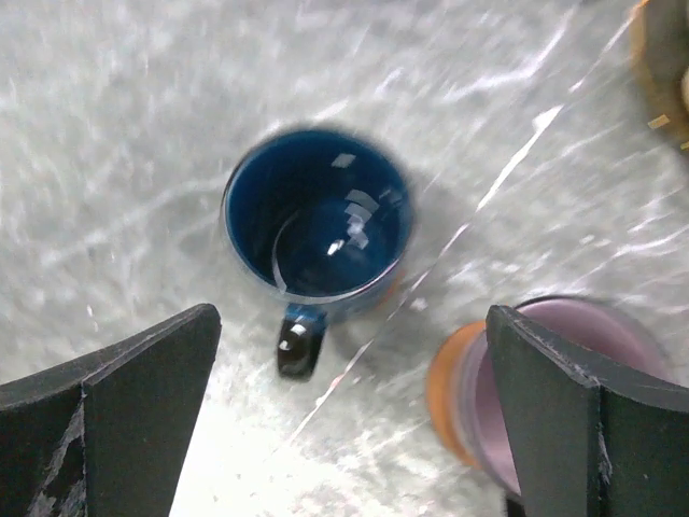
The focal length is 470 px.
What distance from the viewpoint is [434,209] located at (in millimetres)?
313

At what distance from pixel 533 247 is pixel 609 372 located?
232mm

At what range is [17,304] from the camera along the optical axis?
0.310 m

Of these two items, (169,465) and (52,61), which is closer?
(169,465)

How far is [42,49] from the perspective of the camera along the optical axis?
0.361 meters

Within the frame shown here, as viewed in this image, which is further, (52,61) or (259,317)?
(52,61)

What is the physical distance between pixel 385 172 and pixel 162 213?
17.0 cm

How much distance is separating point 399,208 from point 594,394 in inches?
6.29

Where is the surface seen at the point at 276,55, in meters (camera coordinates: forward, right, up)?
(0.350, -0.051, 0.151)

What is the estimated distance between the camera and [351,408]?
282 millimetres

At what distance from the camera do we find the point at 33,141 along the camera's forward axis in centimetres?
34.0

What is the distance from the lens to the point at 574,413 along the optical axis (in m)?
0.082

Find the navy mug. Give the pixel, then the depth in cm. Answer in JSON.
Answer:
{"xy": [320, 215], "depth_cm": 30.4}

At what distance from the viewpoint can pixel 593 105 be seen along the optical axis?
1.075ft

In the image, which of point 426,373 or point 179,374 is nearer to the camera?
point 179,374

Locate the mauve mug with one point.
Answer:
(573, 329)

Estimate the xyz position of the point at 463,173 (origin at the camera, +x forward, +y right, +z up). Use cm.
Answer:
(31.9, 8.2, 5.8)

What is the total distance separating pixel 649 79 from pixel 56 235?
1.380ft

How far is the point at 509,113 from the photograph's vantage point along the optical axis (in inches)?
12.95
